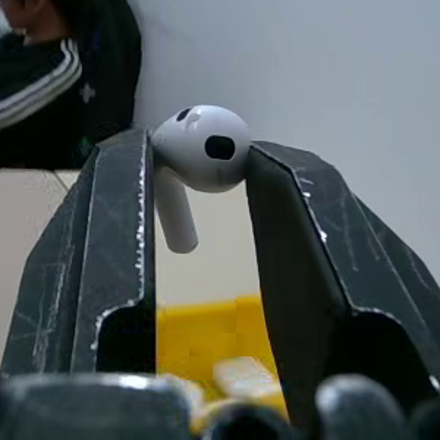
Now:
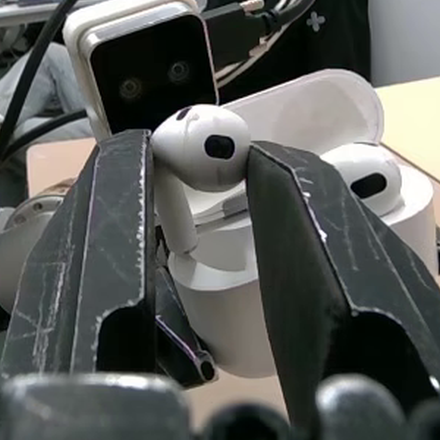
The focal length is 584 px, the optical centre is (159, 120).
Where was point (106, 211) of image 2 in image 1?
on the gripper
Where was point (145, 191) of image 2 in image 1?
on the gripper
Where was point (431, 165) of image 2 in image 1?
hidden
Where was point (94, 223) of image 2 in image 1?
on the gripper
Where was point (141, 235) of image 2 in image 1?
on the gripper
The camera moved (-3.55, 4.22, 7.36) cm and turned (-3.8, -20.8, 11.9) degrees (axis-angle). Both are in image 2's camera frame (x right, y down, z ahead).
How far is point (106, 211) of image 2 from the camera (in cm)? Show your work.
Same point in image 1: it moves with the camera, so can't triangulate
Estimated depth ≈ 6.9 cm
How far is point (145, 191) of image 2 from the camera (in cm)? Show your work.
Same point in image 1: it moves with the camera, so can't triangulate
Estimated depth ≈ 7.4 cm
